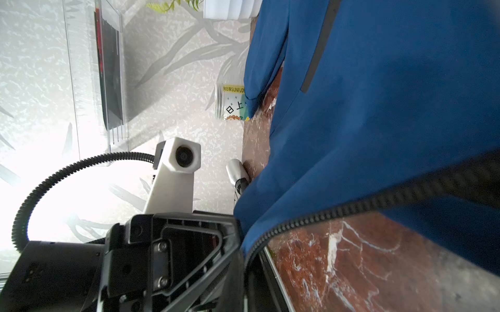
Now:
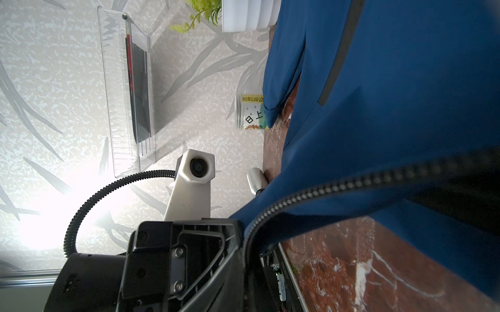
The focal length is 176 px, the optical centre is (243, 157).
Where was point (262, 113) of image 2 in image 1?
[242, 103]
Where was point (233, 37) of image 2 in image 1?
[214, 25]
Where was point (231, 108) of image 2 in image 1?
[211, 98]
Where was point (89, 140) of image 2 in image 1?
[48, 126]
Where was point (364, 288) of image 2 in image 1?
[335, 256]
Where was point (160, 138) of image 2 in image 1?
[134, 127]
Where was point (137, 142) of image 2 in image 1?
[108, 129]
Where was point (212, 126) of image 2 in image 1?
[190, 116]
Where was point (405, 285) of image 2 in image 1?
[369, 246]
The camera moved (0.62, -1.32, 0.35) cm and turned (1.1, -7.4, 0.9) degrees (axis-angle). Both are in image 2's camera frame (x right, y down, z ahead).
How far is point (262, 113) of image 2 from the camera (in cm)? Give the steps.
In image 1: (242, 103)
Lens distortion: small
Without the rotation = (242, 103) rotated by (-1.1, 7.4, -0.9) degrees = (264, 106)
Shift in y = 106 − 113 = -7 px, too small to triangulate
Depth ≈ 40.0 cm
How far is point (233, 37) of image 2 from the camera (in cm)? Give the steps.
In image 1: (214, 25)
Lens distortion: small, but non-square pixels can throw off triangulation
Depth ≈ 50.0 cm
